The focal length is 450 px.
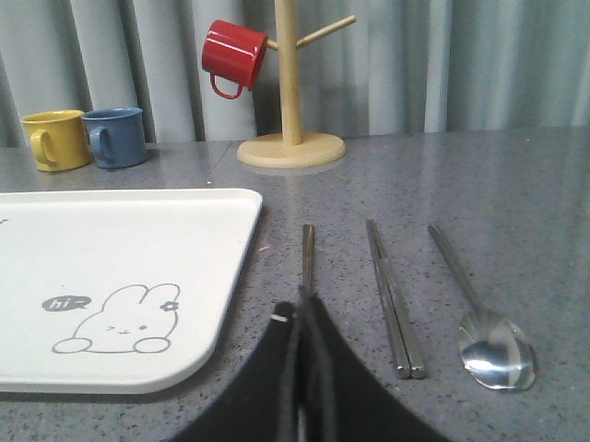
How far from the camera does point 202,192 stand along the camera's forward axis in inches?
18.09

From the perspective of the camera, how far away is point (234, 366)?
9.48 inches

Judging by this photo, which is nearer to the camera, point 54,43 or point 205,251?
point 205,251

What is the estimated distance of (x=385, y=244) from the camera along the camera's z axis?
14.22 inches

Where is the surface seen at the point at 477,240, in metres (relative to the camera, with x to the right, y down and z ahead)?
(0.146, 0.024, 0.360)

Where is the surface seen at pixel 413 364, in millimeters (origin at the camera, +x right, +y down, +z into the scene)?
(62, 79, 233)

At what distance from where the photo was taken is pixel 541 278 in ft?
0.999

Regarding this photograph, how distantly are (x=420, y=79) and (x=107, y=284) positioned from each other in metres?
0.532

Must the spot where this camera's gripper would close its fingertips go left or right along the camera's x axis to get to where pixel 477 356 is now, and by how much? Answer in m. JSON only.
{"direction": "right", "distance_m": 0.093}

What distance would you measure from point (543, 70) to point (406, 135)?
211mm

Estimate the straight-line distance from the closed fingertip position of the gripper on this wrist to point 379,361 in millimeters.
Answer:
138

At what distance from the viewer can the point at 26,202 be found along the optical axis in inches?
18.79

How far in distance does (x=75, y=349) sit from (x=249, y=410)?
0.228 meters

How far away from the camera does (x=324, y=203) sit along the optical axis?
449 millimetres

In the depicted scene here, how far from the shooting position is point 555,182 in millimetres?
468

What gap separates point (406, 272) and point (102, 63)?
575mm

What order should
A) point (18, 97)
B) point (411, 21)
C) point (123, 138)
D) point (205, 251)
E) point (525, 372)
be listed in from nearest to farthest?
1. point (525, 372)
2. point (205, 251)
3. point (123, 138)
4. point (411, 21)
5. point (18, 97)

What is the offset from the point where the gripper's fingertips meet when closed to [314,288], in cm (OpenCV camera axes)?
(1.2, 2.1, 19.0)

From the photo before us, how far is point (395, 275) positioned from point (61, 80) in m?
0.625

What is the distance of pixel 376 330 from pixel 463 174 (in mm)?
302

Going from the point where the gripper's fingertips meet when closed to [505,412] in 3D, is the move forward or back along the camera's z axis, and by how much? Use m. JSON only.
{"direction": "forward", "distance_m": 0.089}

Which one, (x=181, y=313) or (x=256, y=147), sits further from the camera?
(x=256, y=147)

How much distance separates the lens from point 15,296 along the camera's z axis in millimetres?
316

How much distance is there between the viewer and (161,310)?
289mm

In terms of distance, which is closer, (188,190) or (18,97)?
(188,190)

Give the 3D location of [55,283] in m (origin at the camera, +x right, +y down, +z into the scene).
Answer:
(-0.170, 0.052, 0.329)

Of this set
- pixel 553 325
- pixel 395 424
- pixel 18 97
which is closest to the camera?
pixel 395 424
